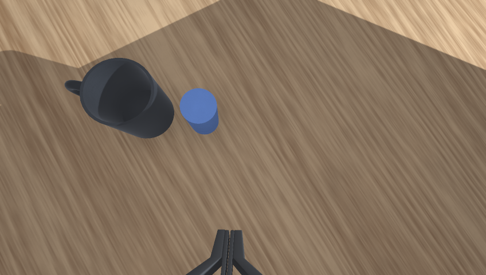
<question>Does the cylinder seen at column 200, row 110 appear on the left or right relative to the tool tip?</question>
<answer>It's left for the cylinder seen at column 200, row 110.</answer>
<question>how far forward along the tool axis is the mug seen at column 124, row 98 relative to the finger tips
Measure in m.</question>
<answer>0.189 meters along the approach axis.</answer>
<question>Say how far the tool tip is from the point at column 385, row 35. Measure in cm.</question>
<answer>Around 39.8 centimeters, I'd say.</answer>
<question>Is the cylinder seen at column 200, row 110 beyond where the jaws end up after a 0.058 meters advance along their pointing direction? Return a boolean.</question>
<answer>true</answer>
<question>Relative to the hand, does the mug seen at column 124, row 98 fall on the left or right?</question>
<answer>I'd say left.</answer>
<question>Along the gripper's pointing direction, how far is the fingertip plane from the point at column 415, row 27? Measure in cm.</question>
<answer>I'd say 33.9 centimeters.</answer>
